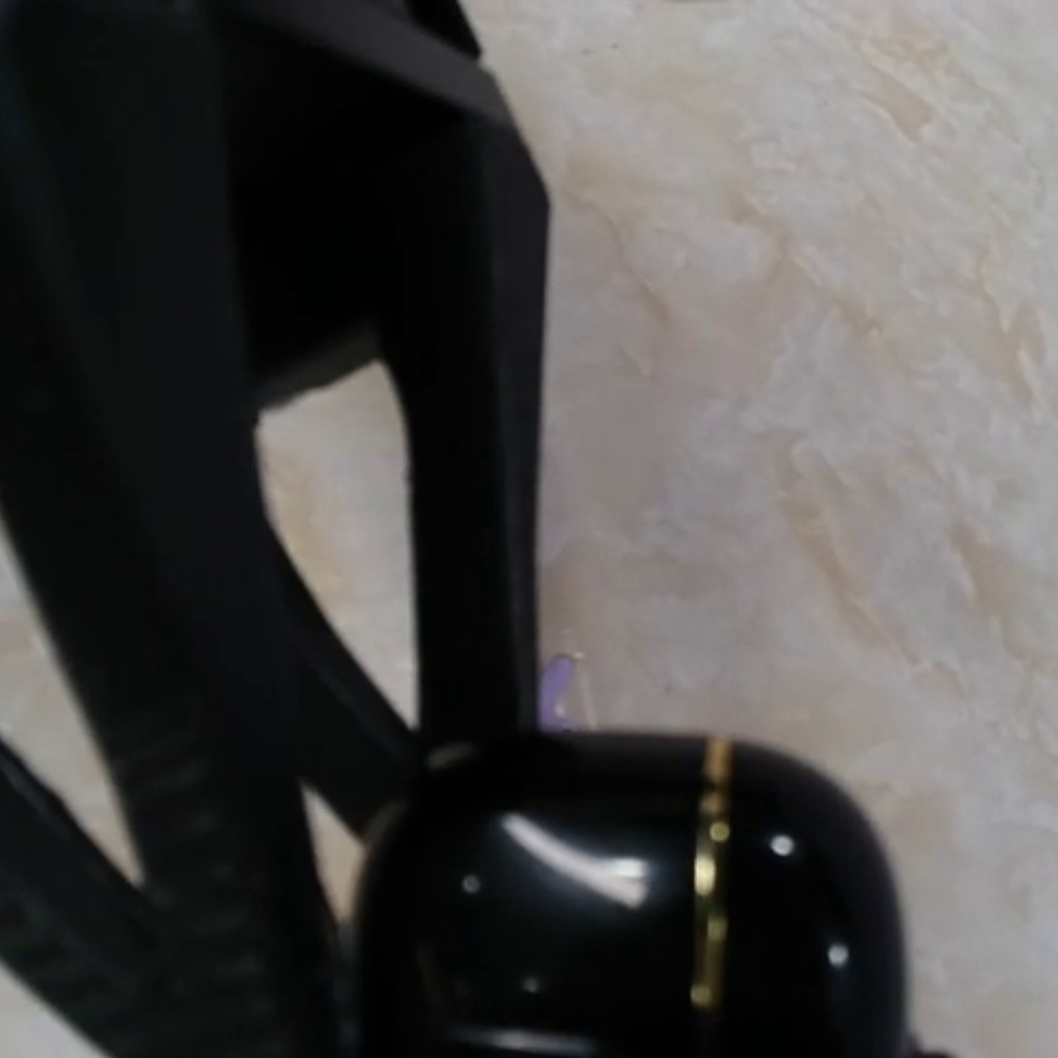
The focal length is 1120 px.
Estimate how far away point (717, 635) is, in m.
0.30
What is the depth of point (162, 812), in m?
0.07
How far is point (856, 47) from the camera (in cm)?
43.8
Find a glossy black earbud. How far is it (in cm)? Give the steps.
Position in the image: (583, 893)
Opposite edges: (360, 897), (893, 897)
Span in pixels = 893 - 360 = 533 px
True span ≈ 4.3 cm
Distance = focal length × true span / span in pixels = 1120 × 4.3 / 533 = 9.0 cm
